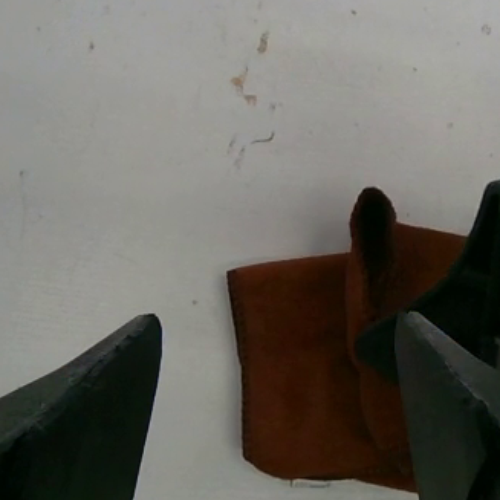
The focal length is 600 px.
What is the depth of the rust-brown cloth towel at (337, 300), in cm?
34.2
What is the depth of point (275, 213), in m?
0.365
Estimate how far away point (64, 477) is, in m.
0.087
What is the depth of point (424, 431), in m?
0.116
